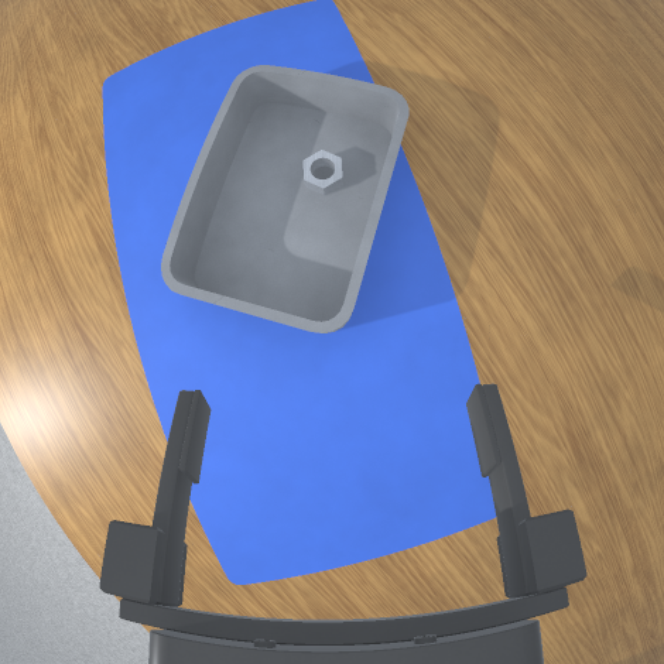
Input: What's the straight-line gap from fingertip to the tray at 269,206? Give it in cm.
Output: 17.4 cm
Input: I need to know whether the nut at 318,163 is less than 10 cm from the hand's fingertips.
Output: no
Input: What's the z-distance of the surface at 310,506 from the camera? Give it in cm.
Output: 25.0 cm
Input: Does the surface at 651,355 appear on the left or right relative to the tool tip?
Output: right
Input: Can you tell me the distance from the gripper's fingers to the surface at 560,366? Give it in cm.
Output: 20.9 cm
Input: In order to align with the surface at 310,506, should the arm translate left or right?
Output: left
